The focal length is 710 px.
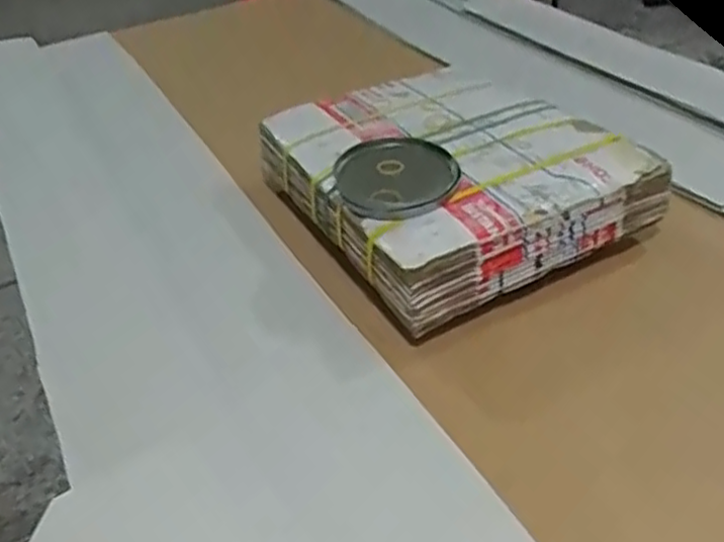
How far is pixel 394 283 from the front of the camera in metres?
0.88

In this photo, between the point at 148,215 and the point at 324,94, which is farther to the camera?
the point at 324,94

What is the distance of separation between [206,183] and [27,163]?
26.9 cm

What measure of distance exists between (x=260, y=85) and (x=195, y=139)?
0.20 meters

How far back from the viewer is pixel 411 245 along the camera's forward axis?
0.87 m

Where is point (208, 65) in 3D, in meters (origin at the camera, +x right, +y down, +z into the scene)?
(-0.243, -0.326, 1.119)

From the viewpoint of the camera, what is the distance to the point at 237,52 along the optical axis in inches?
45.01

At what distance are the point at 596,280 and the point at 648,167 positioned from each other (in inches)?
6.70

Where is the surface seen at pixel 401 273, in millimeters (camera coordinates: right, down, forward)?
(48, 3, 854)

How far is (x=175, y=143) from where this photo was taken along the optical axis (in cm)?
101.5

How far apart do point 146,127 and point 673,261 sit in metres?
0.76

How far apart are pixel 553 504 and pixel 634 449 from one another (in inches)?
5.09

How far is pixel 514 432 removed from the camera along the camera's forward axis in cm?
96.8

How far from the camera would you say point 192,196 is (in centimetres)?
108.4

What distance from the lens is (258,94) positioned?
3.858ft

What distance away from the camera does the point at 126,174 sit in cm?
98.9

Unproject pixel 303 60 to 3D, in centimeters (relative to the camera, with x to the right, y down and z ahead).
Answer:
(-9.9, -35.9, 120.0)

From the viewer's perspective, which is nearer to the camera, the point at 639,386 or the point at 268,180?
the point at 639,386

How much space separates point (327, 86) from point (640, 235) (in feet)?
1.92

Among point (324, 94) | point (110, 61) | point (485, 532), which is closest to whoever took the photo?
point (485, 532)

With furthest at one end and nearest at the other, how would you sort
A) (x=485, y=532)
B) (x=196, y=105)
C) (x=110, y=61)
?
(x=196, y=105) > (x=110, y=61) > (x=485, y=532)

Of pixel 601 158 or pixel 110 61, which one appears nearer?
pixel 110 61

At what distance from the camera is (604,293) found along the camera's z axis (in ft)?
3.22
